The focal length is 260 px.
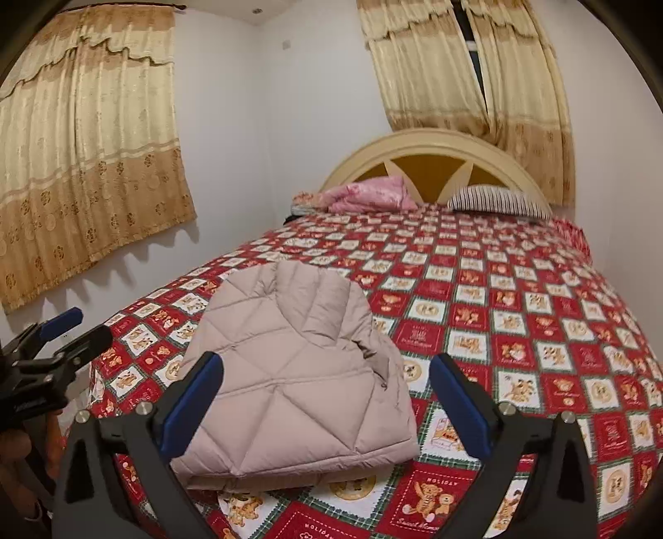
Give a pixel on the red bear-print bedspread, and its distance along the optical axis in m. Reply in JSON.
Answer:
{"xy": [518, 315], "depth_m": 0.403}

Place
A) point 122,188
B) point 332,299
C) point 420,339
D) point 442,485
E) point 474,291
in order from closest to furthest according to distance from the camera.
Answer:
point 442,485, point 332,299, point 420,339, point 474,291, point 122,188

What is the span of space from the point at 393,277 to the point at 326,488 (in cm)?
51.3

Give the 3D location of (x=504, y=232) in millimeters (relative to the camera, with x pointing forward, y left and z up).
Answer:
(886, -789, 216)

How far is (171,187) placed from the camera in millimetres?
1252

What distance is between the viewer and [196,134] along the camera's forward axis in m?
1.36

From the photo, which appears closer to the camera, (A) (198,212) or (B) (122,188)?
(B) (122,188)

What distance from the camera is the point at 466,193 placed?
1.17 m

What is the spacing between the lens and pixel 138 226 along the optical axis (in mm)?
1115

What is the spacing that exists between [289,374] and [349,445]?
83 mm

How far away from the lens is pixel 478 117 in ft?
3.75

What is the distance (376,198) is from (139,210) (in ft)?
4.40

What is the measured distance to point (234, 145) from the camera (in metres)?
1.66

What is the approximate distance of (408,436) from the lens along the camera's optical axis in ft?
0.56

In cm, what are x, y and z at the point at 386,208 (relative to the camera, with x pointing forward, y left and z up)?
(130.4, -33.7, 39.9)

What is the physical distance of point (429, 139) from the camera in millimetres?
1358

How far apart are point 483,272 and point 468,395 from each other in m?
0.64

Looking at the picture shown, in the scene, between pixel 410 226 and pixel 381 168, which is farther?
pixel 381 168
